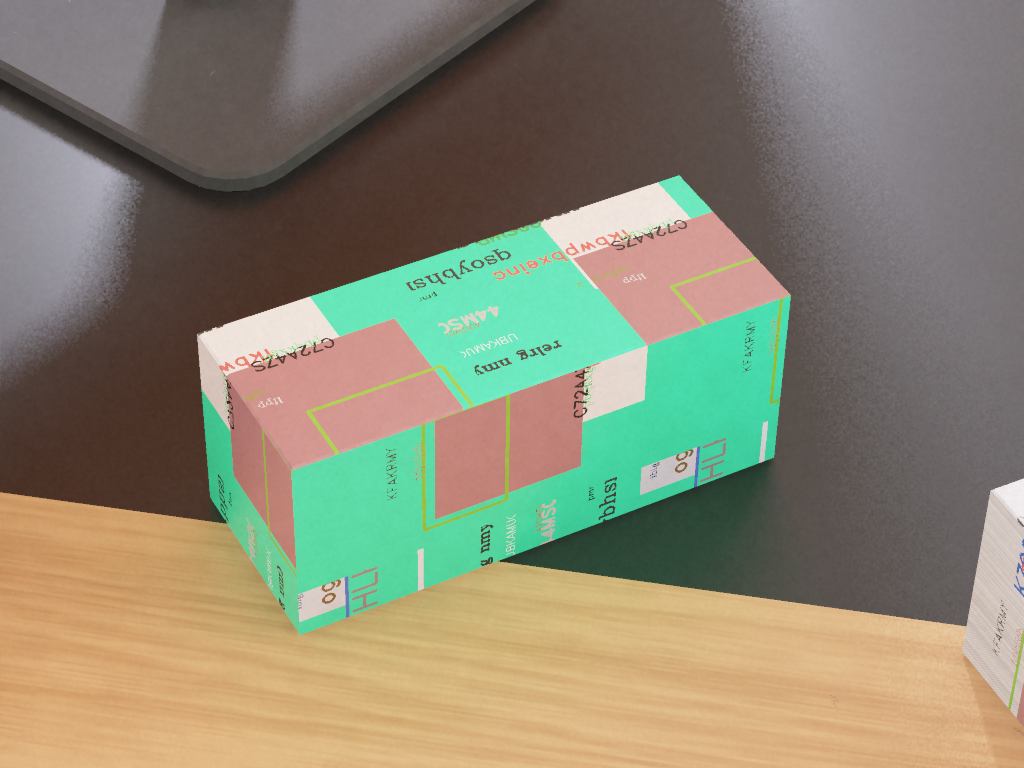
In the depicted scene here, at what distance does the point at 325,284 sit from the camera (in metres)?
1.064

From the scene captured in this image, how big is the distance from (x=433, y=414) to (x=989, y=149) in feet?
1.090

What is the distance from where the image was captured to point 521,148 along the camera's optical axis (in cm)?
112.8

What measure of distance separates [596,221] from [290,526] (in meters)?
0.158

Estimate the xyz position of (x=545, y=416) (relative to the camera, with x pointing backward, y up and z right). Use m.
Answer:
(-0.923, -0.011, 0.011)

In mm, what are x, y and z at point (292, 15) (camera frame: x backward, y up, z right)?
(-1176, 152, -91)

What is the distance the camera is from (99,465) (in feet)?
3.248

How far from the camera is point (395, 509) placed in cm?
91.5

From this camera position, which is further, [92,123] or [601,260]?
[92,123]

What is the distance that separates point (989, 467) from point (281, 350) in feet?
0.840

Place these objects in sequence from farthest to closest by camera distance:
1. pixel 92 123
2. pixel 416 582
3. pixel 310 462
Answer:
pixel 92 123
pixel 416 582
pixel 310 462

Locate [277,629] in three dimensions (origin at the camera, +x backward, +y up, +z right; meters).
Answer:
(-0.933, -0.080, -0.077)

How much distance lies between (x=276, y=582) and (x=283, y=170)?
227 mm

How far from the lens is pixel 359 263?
1.073m

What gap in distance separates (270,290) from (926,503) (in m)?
0.258

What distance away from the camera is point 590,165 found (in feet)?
3.675

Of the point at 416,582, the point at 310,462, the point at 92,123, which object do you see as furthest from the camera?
the point at 92,123

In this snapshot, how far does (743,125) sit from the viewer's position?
1.141 meters

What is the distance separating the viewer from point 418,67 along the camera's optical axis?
115.3 centimetres

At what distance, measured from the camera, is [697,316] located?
93.6cm

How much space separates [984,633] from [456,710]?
0.171 metres

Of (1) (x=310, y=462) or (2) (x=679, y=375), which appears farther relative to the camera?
(2) (x=679, y=375)

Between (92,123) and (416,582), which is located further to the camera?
(92,123)
